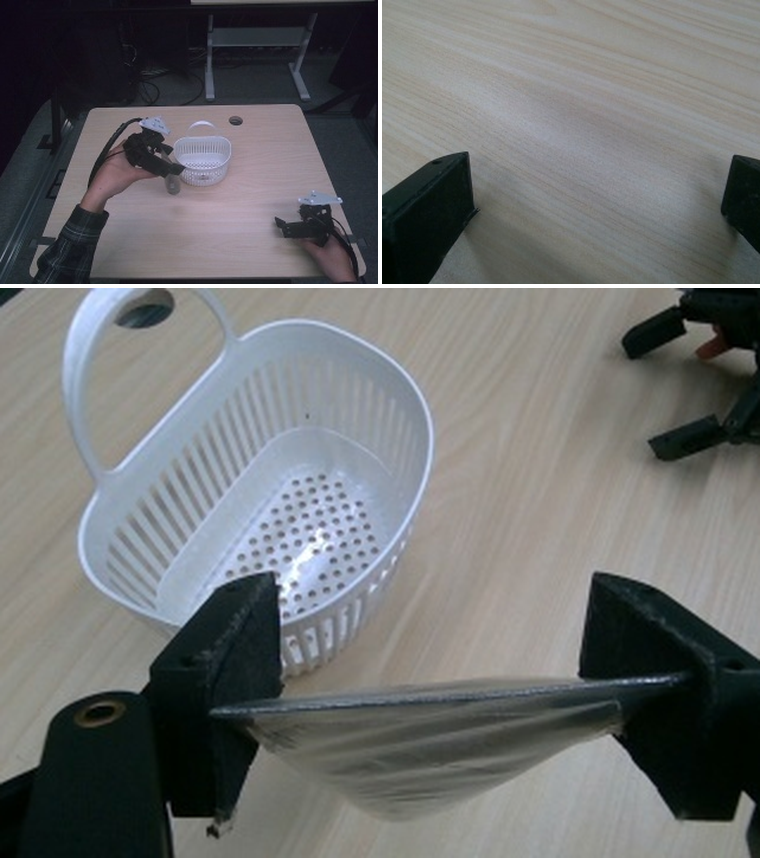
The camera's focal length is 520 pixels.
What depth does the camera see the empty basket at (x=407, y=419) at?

~251 millimetres

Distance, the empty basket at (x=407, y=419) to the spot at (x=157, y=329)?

~243 millimetres

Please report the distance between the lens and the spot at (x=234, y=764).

~77 millimetres

